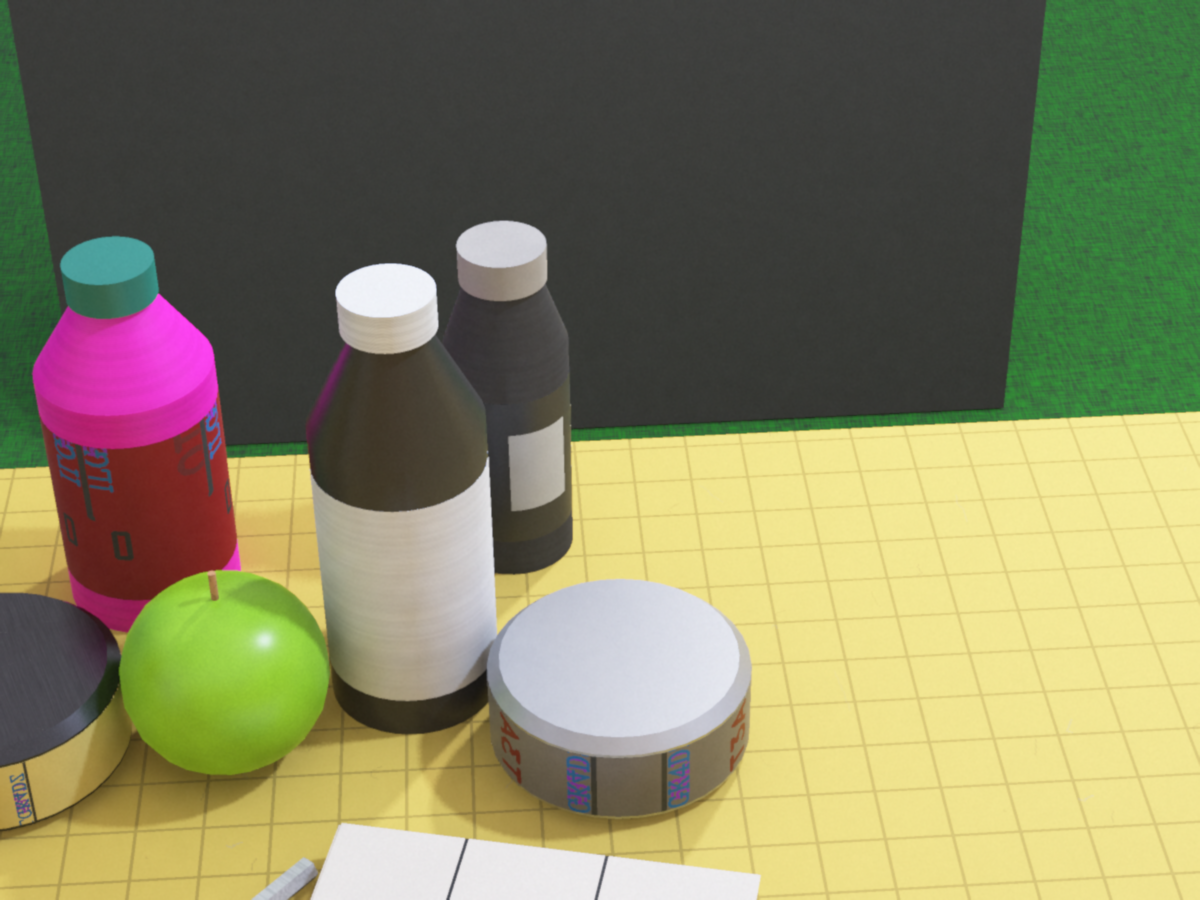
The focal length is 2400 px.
the bottle at pixel (517, 390) camera range = 0.81 meters.
camera-to-can at pixel (619, 698) distance = 0.75 meters.
closer to viewer pixel (26, 363) vs pixel (468, 384) = Pixel (468, 384).
real distance the bottle at pixel (517, 390) to the can at pixel (619, 698) = 0.12 meters.
pixel (314, 222) to pixel (26, 363) straight line = 0.42 meters.
